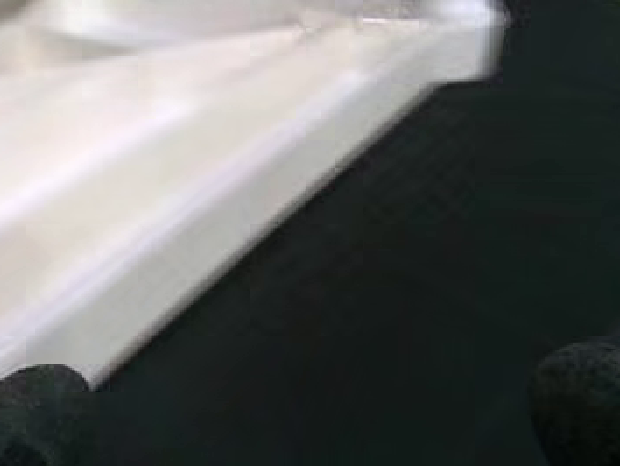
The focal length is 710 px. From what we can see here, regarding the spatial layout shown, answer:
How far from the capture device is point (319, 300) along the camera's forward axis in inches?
11.14

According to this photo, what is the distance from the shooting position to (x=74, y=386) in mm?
92

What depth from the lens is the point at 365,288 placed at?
0.953ft

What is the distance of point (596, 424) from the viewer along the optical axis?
85 mm

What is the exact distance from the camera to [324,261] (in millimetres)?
304
